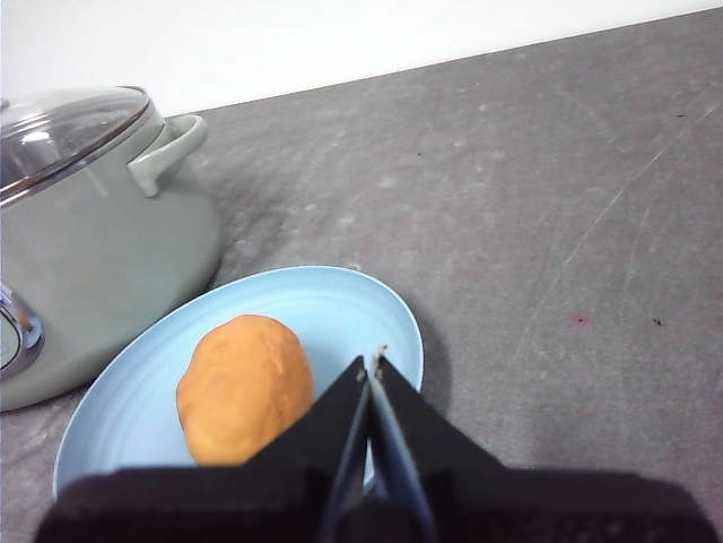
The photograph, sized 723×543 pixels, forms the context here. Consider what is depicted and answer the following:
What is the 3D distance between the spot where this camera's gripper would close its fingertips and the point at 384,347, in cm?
13.4

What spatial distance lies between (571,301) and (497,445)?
0.102m

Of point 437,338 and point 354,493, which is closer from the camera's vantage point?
point 354,493

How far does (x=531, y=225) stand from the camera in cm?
35.8

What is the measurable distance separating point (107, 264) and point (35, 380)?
82 mm

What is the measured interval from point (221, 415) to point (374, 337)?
109 mm

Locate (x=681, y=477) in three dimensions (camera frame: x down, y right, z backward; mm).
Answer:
(82, 123, -202)

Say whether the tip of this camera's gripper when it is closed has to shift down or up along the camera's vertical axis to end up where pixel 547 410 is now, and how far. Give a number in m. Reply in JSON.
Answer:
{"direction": "down", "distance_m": 0.040}

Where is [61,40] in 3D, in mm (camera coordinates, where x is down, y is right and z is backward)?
(-359, -483, -796)

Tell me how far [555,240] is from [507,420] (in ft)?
0.472

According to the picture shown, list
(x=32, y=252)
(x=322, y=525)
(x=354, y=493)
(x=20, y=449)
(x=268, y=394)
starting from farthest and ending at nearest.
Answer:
1. (x=20, y=449)
2. (x=32, y=252)
3. (x=268, y=394)
4. (x=354, y=493)
5. (x=322, y=525)

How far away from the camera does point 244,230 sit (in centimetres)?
47.2

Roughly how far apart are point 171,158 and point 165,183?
0.074ft

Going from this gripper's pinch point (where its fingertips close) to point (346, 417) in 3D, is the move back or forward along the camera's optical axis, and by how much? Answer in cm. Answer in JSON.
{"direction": "back", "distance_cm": 3.9}

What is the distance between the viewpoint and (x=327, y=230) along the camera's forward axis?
43.2 cm

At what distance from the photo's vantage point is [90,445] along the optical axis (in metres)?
0.280

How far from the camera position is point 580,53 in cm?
59.3

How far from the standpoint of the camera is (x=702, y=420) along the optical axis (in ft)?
0.715

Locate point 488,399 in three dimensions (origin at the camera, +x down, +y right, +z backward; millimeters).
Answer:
(65, 59, -254)

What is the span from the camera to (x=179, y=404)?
0.235 meters

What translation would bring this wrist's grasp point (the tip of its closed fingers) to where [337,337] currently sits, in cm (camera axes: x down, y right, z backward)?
(1.6, -2.0, -18.0)

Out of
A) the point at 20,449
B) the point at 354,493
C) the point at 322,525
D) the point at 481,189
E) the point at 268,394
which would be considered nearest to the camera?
the point at 322,525

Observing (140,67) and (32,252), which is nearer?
(32,252)

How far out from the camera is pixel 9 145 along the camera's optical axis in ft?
1.370

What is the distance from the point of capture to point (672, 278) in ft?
0.934

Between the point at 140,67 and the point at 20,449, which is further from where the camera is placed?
the point at 140,67

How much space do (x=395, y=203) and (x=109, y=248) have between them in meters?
0.225
